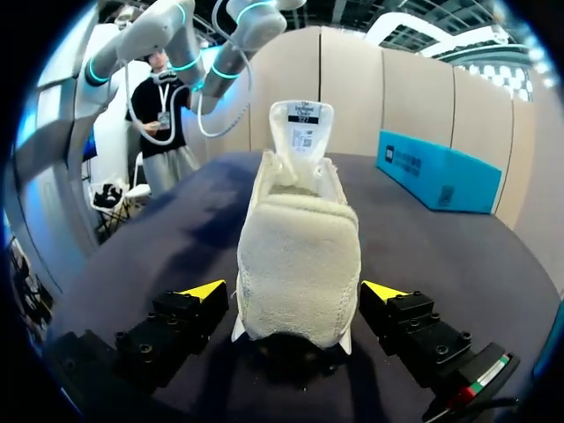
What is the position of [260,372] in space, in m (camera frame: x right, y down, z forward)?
(-0.025, 0.114, 0.099)

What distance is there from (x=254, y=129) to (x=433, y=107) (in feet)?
6.087

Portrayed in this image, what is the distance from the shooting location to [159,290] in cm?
15.1

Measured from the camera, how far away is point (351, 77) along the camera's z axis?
124.5cm

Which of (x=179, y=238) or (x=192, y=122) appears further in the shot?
(x=192, y=122)

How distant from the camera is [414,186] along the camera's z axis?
1.283 feet

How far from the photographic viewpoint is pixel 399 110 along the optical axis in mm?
1397

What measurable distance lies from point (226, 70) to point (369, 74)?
5.219ft

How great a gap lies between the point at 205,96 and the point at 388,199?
0.604 metres

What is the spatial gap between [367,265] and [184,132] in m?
2.104

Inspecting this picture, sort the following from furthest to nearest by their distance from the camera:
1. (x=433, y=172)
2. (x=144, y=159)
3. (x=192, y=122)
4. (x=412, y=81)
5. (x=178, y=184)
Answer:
(x=192, y=122) > (x=412, y=81) > (x=144, y=159) > (x=178, y=184) > (x=433, y=172)

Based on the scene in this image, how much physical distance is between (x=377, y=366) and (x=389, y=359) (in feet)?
0.041

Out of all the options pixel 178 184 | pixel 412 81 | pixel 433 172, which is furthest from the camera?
pixel 412 81

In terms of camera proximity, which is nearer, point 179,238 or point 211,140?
point 179,238

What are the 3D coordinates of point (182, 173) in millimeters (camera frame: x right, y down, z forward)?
(-816, -321, 1159)

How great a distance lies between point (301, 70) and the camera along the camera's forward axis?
122.7 centimetres

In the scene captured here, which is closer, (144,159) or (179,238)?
(179,238)

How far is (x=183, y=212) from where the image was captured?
303mm

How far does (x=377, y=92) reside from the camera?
1384 millimetres

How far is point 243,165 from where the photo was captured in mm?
600

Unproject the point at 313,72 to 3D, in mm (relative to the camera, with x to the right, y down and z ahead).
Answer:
(160, -1210, 1206)

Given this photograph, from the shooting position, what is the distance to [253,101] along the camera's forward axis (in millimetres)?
1576

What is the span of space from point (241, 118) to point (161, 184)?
3.606ft
